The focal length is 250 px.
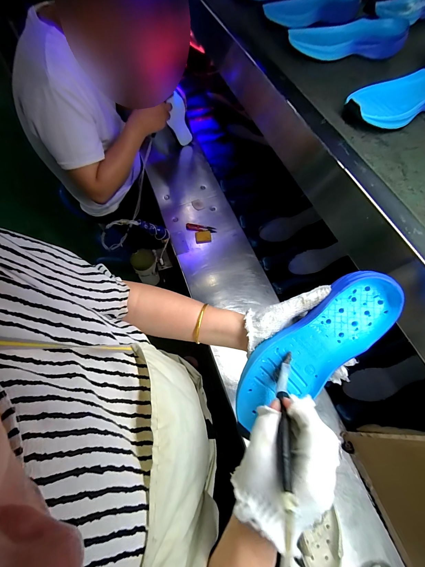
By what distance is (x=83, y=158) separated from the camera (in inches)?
28.06

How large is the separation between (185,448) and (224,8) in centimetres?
105.1

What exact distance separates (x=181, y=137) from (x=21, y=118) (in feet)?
1.704

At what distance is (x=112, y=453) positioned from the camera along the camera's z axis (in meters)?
0.188

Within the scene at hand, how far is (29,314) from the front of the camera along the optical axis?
0.657ft

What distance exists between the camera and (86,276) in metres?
0.301

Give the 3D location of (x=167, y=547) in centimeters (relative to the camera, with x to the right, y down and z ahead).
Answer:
(-3.6, 21.1, 20.2)

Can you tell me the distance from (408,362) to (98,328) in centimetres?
75.1

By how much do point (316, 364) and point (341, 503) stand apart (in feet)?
1.471

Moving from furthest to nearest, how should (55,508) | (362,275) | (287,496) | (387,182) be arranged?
(387,182) > (362,275) > (287,496) > (55,508)

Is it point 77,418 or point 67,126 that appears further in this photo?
point 67,126

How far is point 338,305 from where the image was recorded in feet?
1.065

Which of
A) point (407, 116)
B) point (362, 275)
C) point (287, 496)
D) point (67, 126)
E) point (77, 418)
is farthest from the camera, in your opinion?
point (67, 126)

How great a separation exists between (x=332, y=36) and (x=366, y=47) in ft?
0.243

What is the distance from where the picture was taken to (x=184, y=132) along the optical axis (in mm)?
967

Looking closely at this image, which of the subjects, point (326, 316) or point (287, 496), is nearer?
point (287, 496)

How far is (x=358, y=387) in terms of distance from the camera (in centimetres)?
67.8

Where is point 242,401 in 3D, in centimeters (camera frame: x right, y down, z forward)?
(4.0, 15.8, 33.8)

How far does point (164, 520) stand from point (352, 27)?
2.885ft

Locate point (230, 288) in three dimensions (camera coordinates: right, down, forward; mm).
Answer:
(55, 15, 749)

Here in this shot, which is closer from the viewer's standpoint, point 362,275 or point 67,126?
point 362,275

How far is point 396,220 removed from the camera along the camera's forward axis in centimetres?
33.4

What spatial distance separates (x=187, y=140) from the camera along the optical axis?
1020mm
